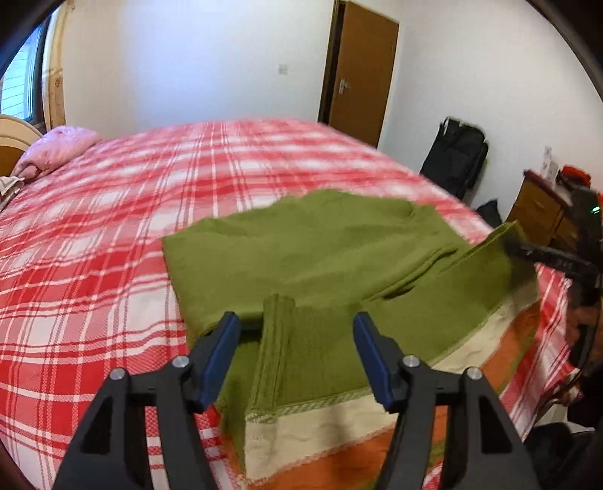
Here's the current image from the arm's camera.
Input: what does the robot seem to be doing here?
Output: folding or spreading out a garment
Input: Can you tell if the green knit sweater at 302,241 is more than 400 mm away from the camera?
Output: no
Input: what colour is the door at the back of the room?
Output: The door is brown.
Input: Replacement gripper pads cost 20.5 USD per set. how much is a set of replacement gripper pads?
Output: 20.5 USD
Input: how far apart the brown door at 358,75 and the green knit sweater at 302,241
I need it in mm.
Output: 2512 mm
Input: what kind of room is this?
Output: a bedroom
